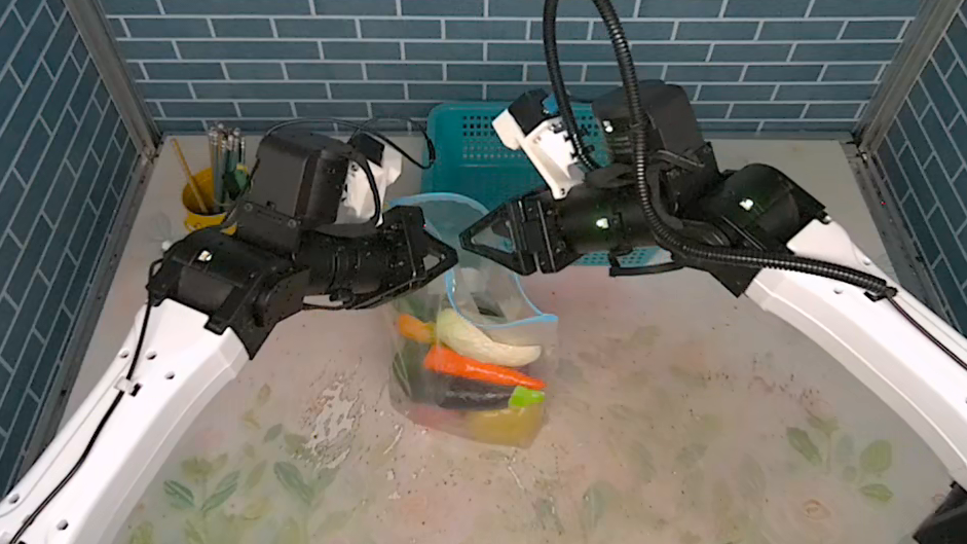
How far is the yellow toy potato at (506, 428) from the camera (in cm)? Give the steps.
Actual size ~ 8.9 cm
Endpoints: (468, 433), (544, 422)
Apparent size = sqrt((544 - 468)**2 + (433 - 422)**2) = 77 px
Focal length ~ 760 px
Depth = focal length * actual size / apparent size = 760 * 8.9 / 77 = 87.8 cm
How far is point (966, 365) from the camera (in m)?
0.453
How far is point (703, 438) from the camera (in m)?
0.922
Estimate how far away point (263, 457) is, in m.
0.899
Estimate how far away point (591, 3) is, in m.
0.503
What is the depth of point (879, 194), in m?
1.229
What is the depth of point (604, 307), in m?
1.025
